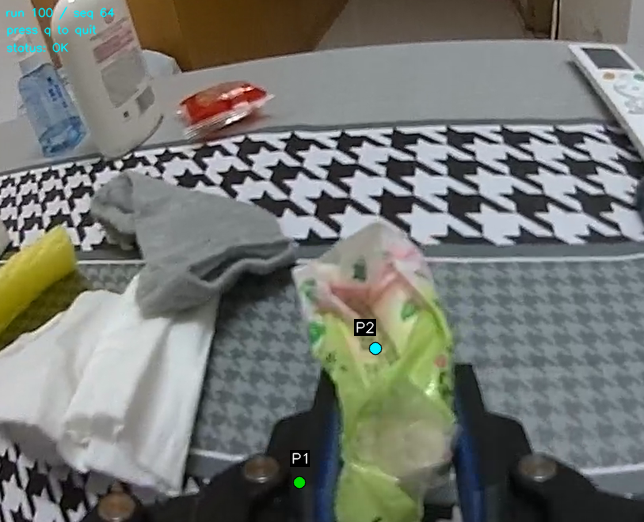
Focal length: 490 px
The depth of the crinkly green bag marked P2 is 0.11 meters.
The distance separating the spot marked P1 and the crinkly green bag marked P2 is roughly 0.04 meters.
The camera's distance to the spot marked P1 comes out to 0.08 meters.
